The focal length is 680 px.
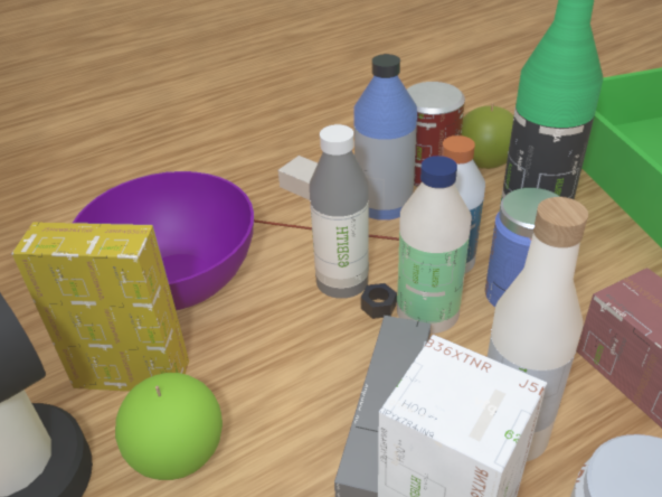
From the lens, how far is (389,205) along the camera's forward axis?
30.73 inches

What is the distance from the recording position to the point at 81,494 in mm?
531

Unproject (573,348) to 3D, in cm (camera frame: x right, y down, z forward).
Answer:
(16.7, 6.9, 47.0)

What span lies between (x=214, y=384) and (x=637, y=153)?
0.514m

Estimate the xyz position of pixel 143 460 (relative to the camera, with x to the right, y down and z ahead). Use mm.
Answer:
(-140, 159, 503)

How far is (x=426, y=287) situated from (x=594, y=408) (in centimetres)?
17.6

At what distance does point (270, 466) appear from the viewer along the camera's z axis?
0.552m

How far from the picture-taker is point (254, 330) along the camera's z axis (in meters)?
0.668

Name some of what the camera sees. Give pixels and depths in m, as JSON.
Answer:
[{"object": "bottle", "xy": [559, 87], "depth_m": 0.626}, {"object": "nut", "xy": [378, 294], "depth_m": 0.690}, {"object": "box", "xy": [452, 466], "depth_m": 0.355}]

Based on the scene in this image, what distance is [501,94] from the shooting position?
101.3 cm

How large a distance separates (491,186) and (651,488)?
0.497m

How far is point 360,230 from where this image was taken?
0.649m

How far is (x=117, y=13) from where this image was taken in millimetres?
1327

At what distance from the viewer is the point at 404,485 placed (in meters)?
0.394
